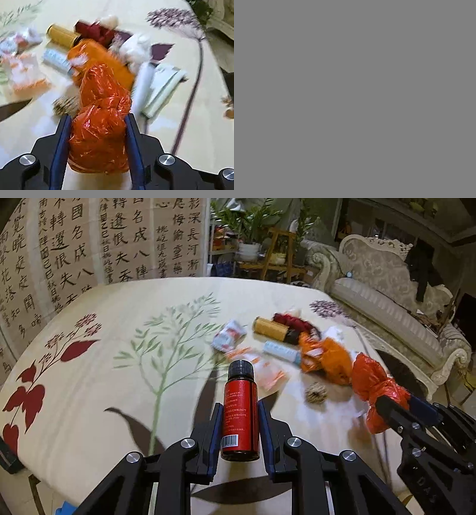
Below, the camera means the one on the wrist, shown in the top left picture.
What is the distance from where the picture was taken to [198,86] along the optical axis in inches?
9.66

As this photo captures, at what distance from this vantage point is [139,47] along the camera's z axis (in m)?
0.24

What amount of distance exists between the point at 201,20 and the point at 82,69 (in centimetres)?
136.7

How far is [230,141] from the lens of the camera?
0.19 m

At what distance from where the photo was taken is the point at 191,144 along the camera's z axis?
19.0 centimetres

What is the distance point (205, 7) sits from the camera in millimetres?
1337

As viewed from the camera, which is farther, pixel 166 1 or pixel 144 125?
pixel 166 1

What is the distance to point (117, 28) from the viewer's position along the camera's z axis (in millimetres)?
328

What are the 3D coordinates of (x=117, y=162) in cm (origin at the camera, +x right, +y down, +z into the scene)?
(0.1, 3.8, 11.5)

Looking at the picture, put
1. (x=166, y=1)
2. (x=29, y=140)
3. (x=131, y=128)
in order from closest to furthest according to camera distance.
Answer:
(x=131, y=128) < (x=29, y=140) < (x=166, y=1)

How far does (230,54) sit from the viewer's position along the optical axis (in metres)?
1.44

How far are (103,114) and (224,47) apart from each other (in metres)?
1.67

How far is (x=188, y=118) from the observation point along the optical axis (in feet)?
0.69

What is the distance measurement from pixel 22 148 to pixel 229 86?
38.8 cm

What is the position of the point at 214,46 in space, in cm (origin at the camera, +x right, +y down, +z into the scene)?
(76.4, -35.0, 148.7)

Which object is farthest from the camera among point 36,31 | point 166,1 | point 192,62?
point 166,1

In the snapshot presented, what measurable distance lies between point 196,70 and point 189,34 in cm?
9.4

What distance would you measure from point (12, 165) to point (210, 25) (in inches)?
69.00

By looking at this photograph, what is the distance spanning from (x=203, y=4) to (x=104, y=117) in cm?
153.2

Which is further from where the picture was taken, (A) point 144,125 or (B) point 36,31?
(B) point 36,31

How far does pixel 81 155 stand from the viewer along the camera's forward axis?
11.0cm

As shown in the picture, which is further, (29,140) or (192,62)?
(192,62)

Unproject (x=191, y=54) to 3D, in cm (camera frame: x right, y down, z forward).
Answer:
(11.0, -5.7, 29.3)
